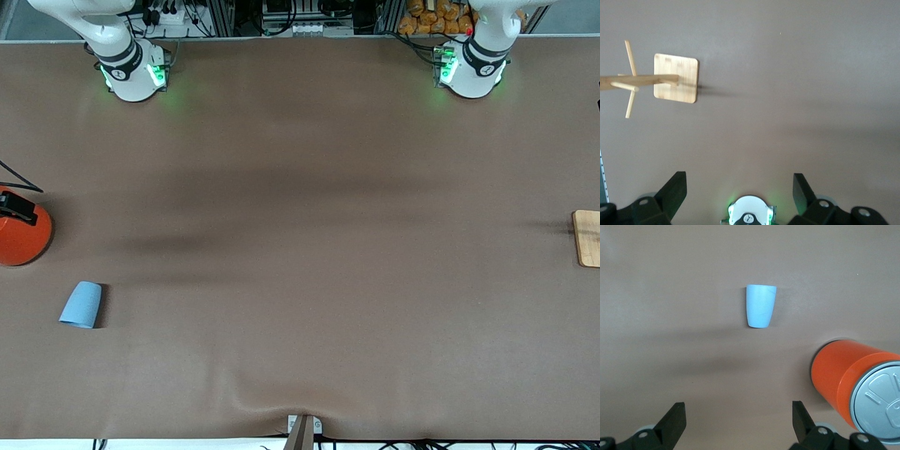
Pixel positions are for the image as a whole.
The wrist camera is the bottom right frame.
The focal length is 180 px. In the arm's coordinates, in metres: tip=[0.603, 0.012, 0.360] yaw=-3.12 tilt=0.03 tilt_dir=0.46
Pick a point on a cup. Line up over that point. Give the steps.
Cup: at (760, 305)
Where the gripper would land: (749, 342)
Error right in the picture ≈ 0.032 m
Error up in the picture ≈ 0.101 m
Picture right, in the arm's axes = (cos(yaw), sin(yaw)) = (cos(-3.12), sin(-3.12)) = (-1.000, -0.022)
Picture up, in the arm's axes = (-sin(yaw), cos(yaw)) = (0.022, -1.000)
Move = error right × picture right + error up × picture up = 0.032 × (-1.000, -0.022) + 0.101 × (0.022, -1.000) = (-0.030, -0.102) m
Target = tip + move = (0.603, 0.012) + (-0.030, -0.102) = (0.573, -0.090) m
Distance to move = √((-0.030)² + (-0.102)²) = 0.106 m
Lined up before the move (within 0.02 m)? 0.106 ≥ 0.02, so no
